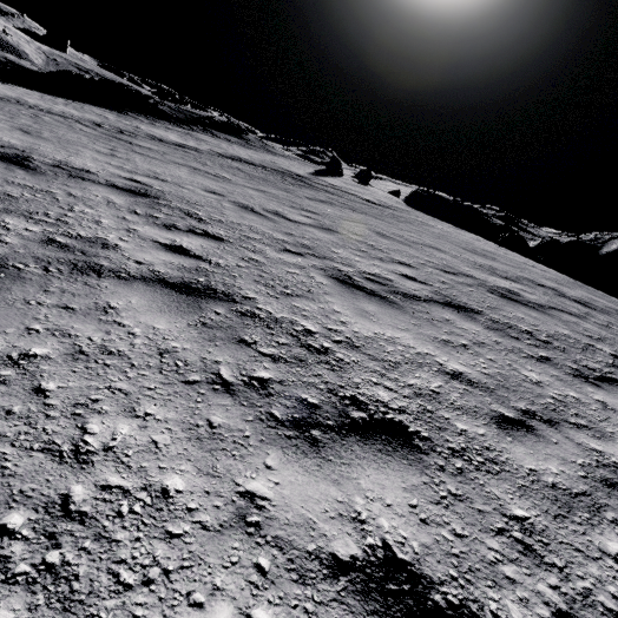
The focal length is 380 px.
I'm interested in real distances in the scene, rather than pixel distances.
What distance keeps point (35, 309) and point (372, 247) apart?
6.95 meters

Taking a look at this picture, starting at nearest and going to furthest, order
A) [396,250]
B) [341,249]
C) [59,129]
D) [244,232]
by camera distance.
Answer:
[244,232] → [341,249] → [396,250] → [59,129]

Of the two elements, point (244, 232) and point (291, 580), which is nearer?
point (291, 580)

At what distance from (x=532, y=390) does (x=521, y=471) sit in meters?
1.56

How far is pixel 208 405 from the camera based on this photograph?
2.24 metres

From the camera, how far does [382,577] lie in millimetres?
1560

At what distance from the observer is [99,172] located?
24.5ft

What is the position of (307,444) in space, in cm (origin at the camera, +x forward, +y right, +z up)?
(216, 0, -77)

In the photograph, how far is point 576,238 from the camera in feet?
85.0

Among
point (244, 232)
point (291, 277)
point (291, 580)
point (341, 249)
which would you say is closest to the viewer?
point (291, 580)

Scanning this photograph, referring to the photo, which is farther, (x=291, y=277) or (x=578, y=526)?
(x=291, y=277)

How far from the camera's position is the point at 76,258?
3568mm

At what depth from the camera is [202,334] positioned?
2.96m

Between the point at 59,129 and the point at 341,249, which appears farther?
the point at 59,129

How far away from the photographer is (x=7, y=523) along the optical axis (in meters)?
1.39

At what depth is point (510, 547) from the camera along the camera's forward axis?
6.13 ft

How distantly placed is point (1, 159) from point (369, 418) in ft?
23.1

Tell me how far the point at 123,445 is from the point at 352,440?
4.06 feet

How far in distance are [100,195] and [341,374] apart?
5.05 metres

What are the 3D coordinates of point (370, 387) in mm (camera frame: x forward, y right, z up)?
(2930, 490, -610)

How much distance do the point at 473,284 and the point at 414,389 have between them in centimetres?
560

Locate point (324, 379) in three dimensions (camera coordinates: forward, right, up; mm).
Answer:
(2854, 127, -528)

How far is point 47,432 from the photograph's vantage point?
1781mm
